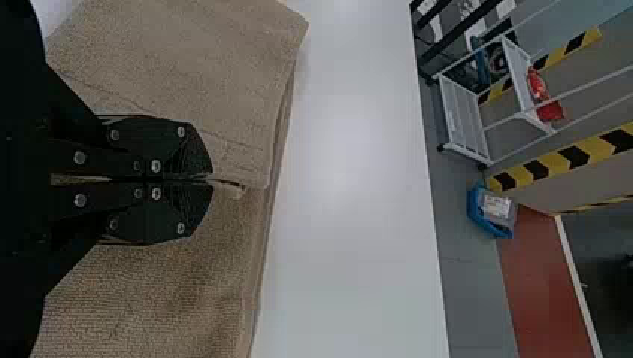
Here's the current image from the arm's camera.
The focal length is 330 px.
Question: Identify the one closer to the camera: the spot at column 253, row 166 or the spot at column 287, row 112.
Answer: The spot at column 253, row 166 sits closer.

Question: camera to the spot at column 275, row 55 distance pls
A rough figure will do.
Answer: The camera is 34 cm from the spot at column 275, row 55.

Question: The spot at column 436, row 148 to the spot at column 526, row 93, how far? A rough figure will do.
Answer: About 53 cm, straight-line.

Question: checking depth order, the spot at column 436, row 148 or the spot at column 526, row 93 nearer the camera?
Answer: The spot at column 526, row 93 is closest.

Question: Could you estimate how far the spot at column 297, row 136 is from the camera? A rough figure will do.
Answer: I'd estimate 34 cm.

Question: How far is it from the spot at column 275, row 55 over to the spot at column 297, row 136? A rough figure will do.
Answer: They're about 9 cm apart.

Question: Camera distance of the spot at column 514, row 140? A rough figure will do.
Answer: Depth: 197 cm.

